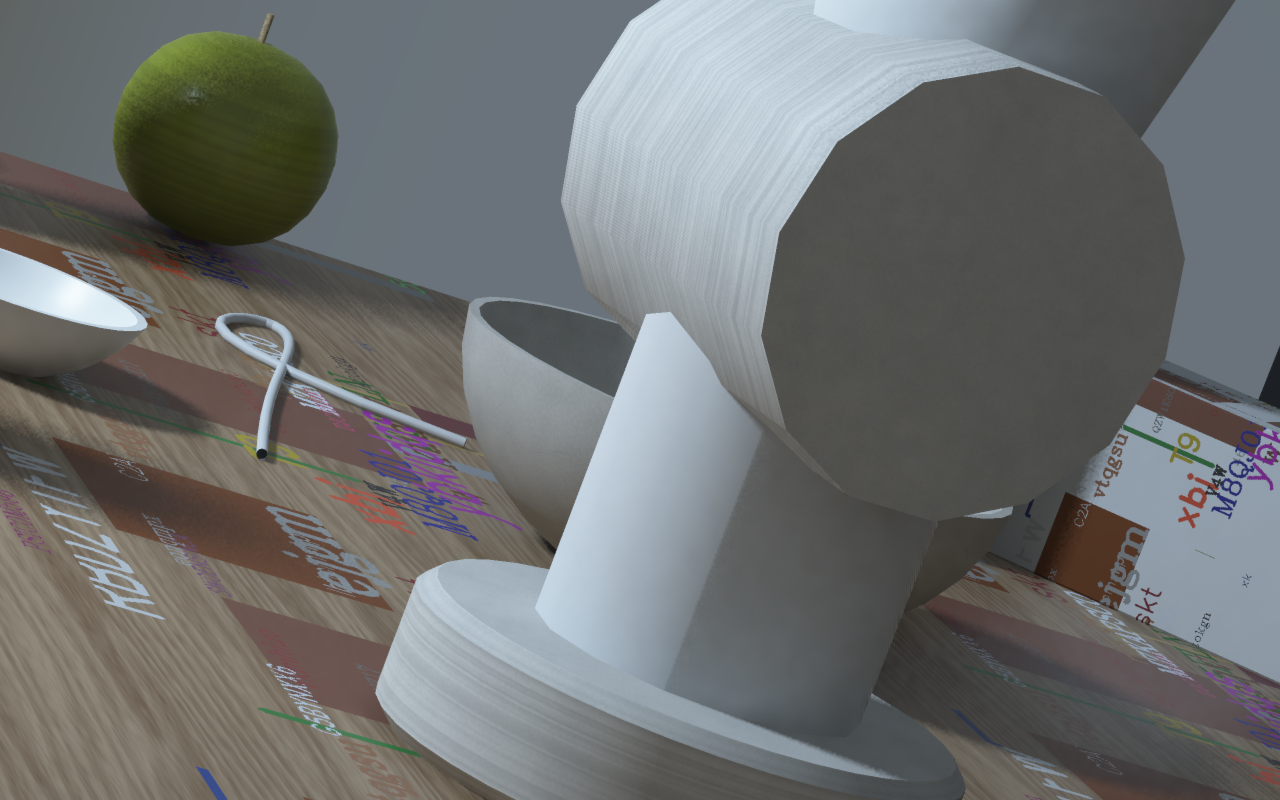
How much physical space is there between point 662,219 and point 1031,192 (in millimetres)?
88

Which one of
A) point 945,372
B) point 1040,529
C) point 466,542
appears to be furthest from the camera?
point 1040,529

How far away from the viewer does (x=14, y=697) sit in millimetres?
1192

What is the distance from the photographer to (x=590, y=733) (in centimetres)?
124.5

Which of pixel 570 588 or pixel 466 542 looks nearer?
pixel 570 588

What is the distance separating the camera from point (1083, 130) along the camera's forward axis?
48.90 inches

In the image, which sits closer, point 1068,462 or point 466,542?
point 1068,462

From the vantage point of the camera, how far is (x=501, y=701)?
1256 mm

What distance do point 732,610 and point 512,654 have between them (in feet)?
0.170

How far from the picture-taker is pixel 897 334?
1238 mm

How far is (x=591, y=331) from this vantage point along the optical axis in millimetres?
1648

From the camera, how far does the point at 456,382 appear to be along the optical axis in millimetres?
1801

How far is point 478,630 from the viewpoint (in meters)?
1.267

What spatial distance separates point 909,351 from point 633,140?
0.303ft

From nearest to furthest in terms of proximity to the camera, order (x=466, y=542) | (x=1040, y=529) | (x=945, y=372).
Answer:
1. (x=945, y=372)
2. (x=466, y=542)
3. (x=1040, y=529)

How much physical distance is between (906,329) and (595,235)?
0.333 ft

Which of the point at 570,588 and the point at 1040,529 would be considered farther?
the point at 1040,529

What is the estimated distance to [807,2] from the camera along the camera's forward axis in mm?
1288

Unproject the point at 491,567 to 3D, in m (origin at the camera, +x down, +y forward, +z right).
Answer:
(0.040, 1.335, -0.036)

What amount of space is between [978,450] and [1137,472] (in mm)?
591

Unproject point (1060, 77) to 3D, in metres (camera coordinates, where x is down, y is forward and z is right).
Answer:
(-0.072, 1.248, 0.094)

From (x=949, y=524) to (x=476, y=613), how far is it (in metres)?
0.287

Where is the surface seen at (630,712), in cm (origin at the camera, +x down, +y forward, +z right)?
(7.0, 124.4, -0.2)
